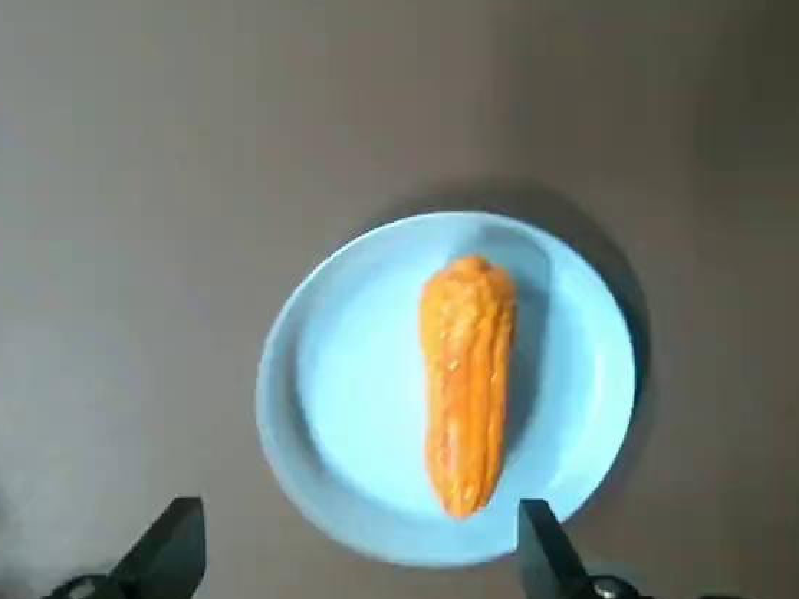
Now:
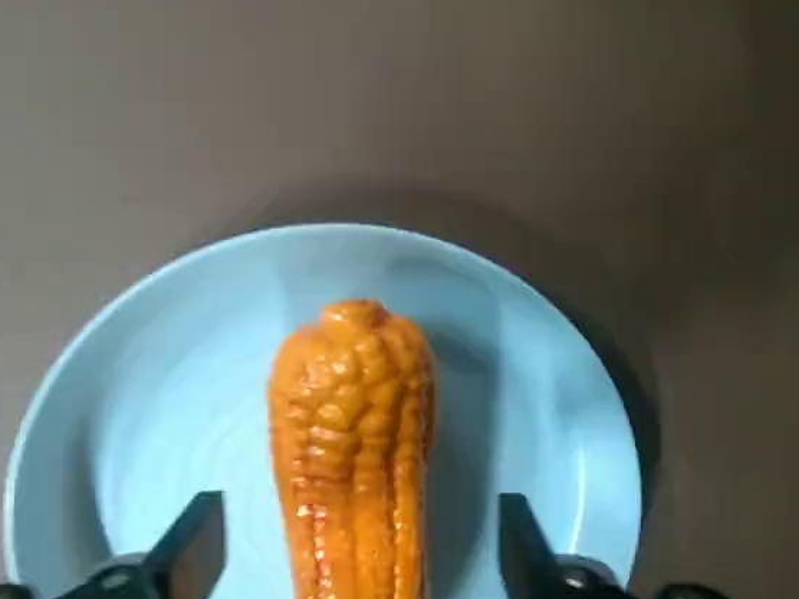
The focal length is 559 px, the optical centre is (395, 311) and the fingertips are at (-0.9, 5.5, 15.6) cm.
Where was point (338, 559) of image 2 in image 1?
[459, 403]
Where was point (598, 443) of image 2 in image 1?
[609, 346]
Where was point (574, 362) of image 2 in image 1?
[595, 296]
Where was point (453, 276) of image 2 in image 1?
[524, 242]
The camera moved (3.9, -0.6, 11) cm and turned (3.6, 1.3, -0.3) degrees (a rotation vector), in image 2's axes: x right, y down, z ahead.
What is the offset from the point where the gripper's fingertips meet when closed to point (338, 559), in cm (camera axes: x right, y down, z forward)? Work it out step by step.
Match in image 1: (459, 403)
Lens distortion: small
Corrected for the turn = (459, 403) rotated by (-3.6, -1.3, 0.3) degrees = (446, 440)
Disparity in y = 440 - 559 = -119 px
Pixels from centre = 440 - 311 = 129 px
Depth = (focal length * move down - pixels from centre * move ahead) / disparity = (559 * (-0.6) - 129 * 11) / (-119) = (-335.4 - 1419) / (-119) = -1754.4 / (-119) = 14.7 cm
Right of the camera = (x - centre x) * depth / focal length = (338 - 395) * 14.7 / 559 = -1.5 cm
Down from the camera = (y - centre y) * depth / focal length = (559 - 311) * 14.7 / 559 = 6.5 cm
Offset = (right, down, depth) - fingertips = (-1.5, 6.5, 14.7) - (-0.9, 5.5, 15.6) = (-0.6, 1.0, -0.9) cm
If I closed now, would that point be between the fingertips? maybe
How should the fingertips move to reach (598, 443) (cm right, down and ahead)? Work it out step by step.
Match in image 1: (609, 346)
Lens distortion: small
Corrected for the turn = (609, 346) rotated by (-3.6, -1.3, 0.3) degrees = (596, 382)
Disparity in y = 382 - 443 = -61 px
Pixels from centre = 382 - 311 = 71 px
Depth = (focal length * move down - pixels from centre * move ahead) / disparity = (559 * (-0.6) - 71 * 11) / (-61) = (-335.4 - 781) / (-61) = -1116.4 / (-61) = 18.3 cm
Right of the camera = (x - centre x) * depth / focal length = (598 - 395) * 18.3 / 559 = 6.6 cm
Down from the camera = (y - centre y) * depth / focal length = (443 - 311) * 18.3 / 559 = 4.3 cm
Offset = (right, down, depth) - fingertips = (6.6, 4.3, 18.3) - (-0.9, 5.5, 15.6) = (7.5, -1.2, 2.7) cm
If I closed now, would that point be between the fingertips? no
